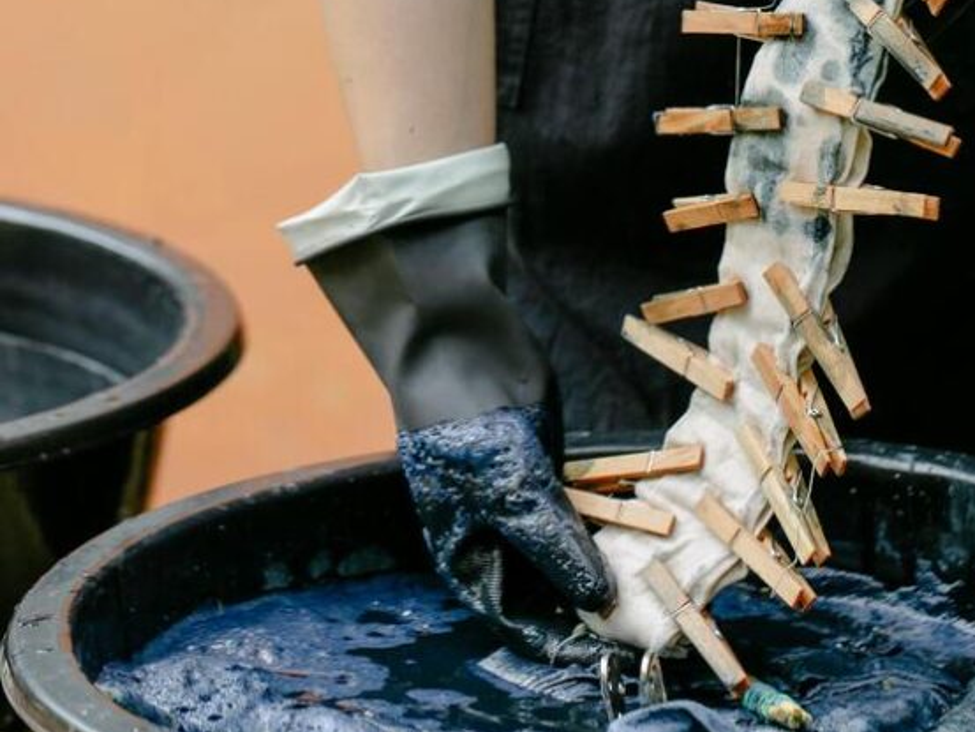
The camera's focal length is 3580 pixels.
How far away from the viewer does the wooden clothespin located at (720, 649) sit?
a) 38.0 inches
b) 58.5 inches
b
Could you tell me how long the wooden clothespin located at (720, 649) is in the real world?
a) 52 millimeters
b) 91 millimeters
b
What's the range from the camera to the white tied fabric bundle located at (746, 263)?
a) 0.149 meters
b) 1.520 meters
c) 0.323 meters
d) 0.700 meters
b
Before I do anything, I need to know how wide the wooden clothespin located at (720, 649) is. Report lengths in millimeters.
12 millimeters
